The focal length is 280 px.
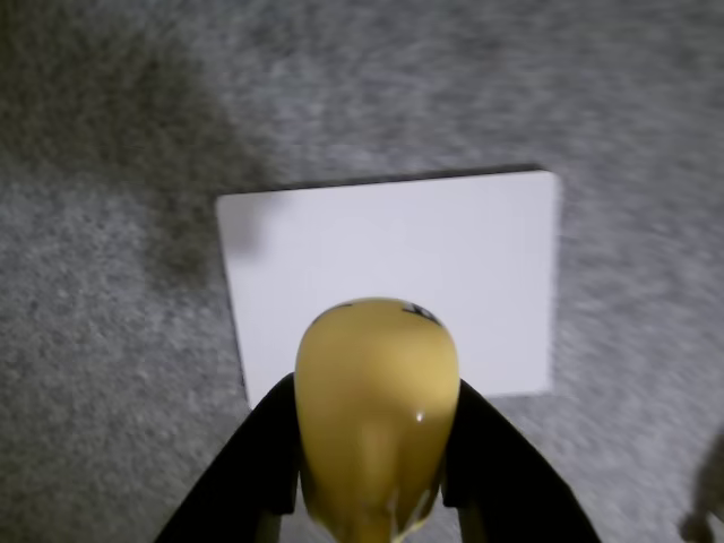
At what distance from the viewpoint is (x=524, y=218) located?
0.187 m

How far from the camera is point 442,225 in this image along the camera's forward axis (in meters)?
0.188

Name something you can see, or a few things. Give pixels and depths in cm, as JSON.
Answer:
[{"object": "white card", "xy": [385, 255], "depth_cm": 19.1}]

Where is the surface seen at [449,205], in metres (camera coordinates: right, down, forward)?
(0.064, -0.044, 0.185)

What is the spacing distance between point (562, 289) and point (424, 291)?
10.1cm

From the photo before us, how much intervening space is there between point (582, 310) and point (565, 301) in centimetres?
1.6

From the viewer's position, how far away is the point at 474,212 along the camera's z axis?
0.186 metres

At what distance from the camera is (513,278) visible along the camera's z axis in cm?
19.7

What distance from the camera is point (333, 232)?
0.187m

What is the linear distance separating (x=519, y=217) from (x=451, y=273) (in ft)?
0.189

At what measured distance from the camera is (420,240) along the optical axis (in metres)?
0.190

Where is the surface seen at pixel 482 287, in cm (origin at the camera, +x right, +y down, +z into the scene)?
(9.1, 1.2, 19.8)

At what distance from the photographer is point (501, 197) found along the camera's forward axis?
18.4 cm

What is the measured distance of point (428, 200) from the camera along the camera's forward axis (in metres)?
0.184

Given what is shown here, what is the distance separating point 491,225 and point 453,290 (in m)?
0.051
